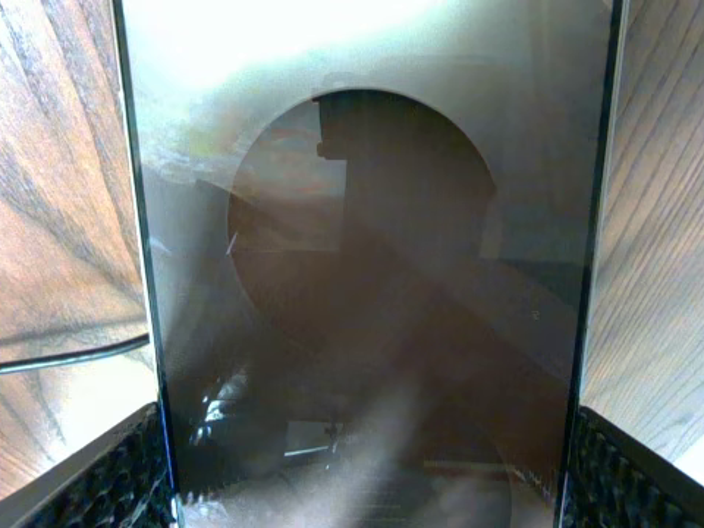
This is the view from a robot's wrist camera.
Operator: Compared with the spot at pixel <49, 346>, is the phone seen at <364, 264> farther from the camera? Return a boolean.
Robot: false
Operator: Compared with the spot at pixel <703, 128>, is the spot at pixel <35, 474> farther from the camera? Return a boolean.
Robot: true
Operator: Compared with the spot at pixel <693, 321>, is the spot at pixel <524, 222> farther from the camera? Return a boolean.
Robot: false
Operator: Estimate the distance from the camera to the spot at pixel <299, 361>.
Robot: 3.3 inches
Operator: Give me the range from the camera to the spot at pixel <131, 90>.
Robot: 2.8 inches
